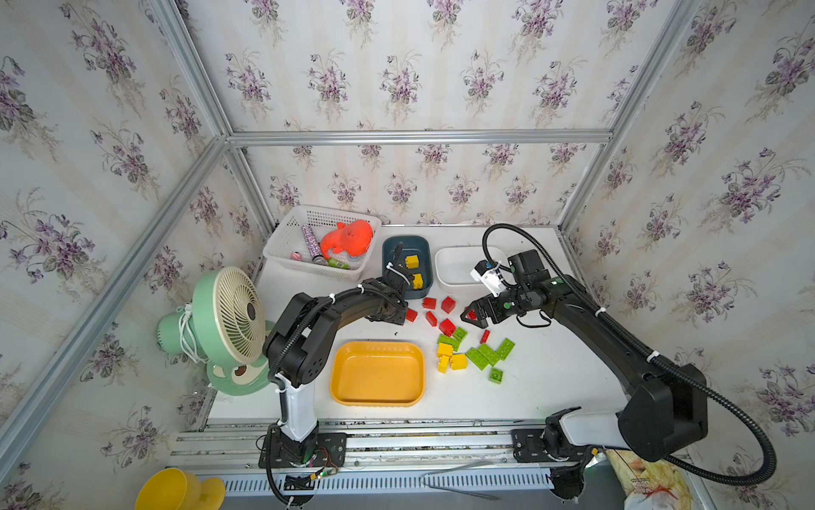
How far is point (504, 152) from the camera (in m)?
1.080
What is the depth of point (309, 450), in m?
0.659
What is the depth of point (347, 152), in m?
1.084
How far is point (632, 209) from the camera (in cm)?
94.6
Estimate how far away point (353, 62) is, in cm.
87.8
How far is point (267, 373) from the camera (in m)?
0.838
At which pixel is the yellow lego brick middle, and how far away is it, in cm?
(412, 261), 109.6 cm
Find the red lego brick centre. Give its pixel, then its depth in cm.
(447, 327), 93.8 cm
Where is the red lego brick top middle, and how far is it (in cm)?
(448, 304), 97.7 cm
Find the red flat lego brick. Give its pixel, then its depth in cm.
(429, 317), 96.2 cm
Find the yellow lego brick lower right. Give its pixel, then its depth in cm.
(457, 362), 86.9 cm
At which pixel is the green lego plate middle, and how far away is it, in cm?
(491, 354), 88.9 cm
